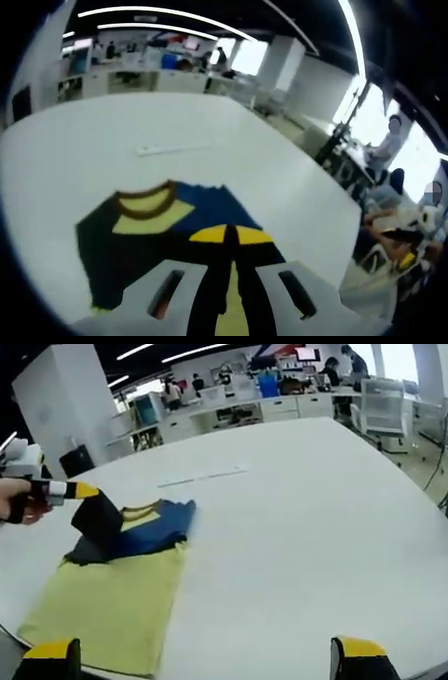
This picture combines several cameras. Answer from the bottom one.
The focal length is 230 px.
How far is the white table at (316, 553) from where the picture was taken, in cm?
32.9 cm.

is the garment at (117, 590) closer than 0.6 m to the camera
Yes.

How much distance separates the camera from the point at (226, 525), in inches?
17.7 in.

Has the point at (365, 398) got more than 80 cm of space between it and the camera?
Yes.

